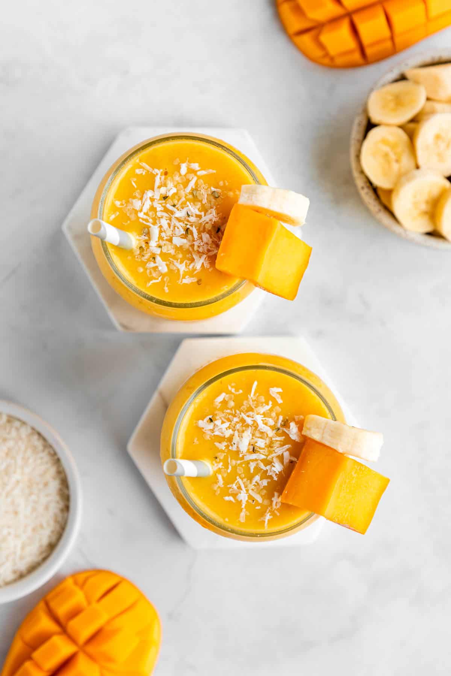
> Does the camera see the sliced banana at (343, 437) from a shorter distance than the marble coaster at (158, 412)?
yes
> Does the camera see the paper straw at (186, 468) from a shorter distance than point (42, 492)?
yes
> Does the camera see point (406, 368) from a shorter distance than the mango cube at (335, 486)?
no
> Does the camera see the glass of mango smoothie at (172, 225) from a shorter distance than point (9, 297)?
yes
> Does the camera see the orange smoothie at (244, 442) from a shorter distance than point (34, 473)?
yes
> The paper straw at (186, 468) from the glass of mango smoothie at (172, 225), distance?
Roughly 10.8 centimeters.
